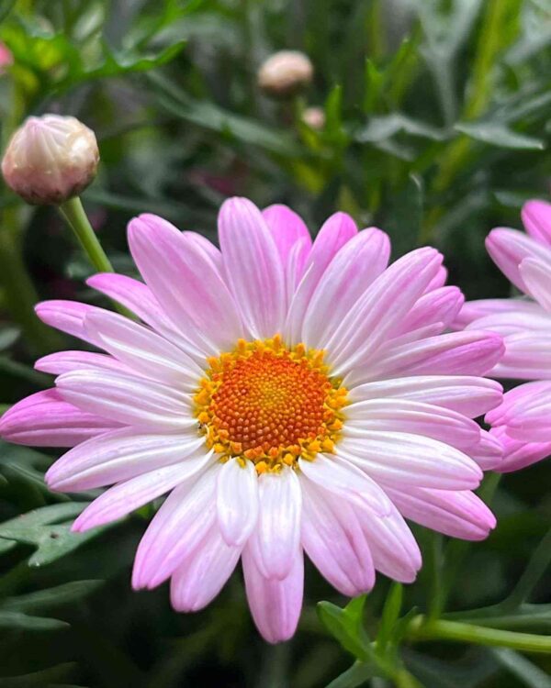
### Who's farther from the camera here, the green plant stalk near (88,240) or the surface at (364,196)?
The surface at (364,196).

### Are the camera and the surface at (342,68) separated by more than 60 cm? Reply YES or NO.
NO.

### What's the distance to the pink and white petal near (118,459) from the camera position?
15.9 cm.

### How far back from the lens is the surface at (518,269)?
17.4 cm.

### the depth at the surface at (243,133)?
22.6 cm.

